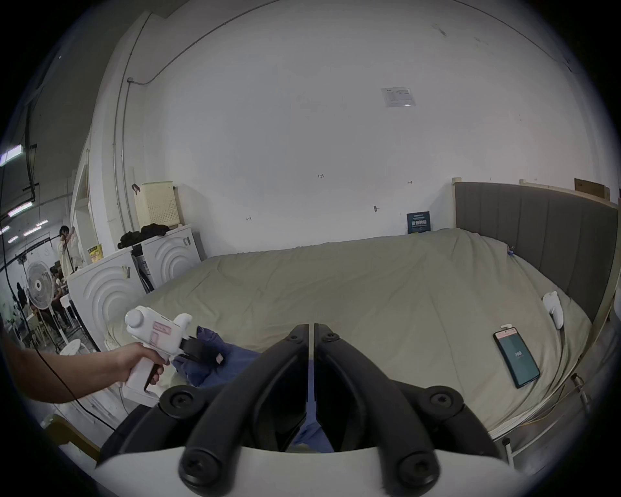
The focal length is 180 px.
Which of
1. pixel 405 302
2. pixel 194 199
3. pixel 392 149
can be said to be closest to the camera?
pixel 405 302

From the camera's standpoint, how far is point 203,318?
575 mm

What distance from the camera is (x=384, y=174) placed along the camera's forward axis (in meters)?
1.122

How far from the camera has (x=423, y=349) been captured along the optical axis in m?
0.313

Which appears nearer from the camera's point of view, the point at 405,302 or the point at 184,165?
the point at 405,302

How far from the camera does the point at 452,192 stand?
1.008m

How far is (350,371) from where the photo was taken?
0.061 meters

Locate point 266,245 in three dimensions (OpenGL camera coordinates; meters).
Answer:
(-0.360, 0.028, -1.483)

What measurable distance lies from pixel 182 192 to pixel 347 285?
1.848m

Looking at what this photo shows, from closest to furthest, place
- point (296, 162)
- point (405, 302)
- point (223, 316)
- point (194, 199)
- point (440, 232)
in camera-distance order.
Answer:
point (405, 302)
point (223, 316)
point (440, 232)
point (296, 162)
point (194, 199)

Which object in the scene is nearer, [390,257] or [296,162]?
[390,257]

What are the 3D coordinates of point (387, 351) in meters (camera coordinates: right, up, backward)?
(0.170, -0.227, -0.342)

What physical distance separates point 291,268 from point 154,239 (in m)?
1.130

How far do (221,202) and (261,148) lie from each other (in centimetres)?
58.9

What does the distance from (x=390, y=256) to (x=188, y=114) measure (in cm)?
217.4

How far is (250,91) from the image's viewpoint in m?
1.094

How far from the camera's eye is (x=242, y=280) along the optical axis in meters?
0.871

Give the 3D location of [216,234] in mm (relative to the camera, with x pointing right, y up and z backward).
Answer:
(-892, 132, -1586)

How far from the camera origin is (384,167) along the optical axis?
1106 mm

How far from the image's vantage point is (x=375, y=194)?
117.9cm

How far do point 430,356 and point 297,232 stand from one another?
1.206m

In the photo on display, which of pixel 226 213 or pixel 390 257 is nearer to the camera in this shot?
pixel 390 257

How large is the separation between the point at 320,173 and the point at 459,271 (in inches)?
40.93
